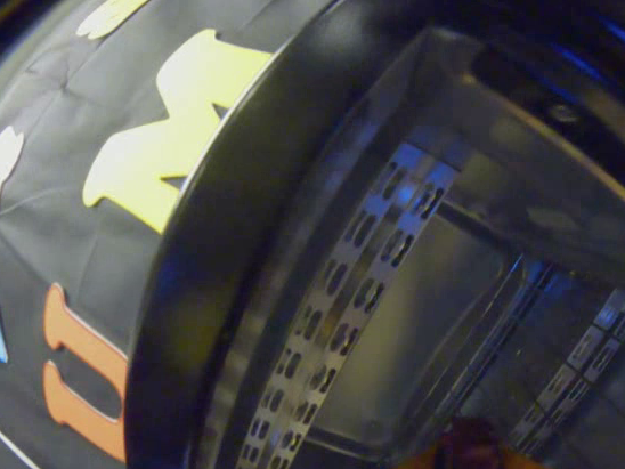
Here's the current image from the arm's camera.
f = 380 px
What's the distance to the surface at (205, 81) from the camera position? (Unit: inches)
20.0 inches
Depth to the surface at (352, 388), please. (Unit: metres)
0.363 metres
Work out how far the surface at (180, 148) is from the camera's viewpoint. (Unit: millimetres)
512 millimetres
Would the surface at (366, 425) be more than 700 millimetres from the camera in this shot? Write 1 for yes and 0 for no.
0
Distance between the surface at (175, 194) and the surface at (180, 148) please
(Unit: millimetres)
75 millimetres
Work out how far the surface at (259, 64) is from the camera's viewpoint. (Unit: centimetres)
48.7 centimetres
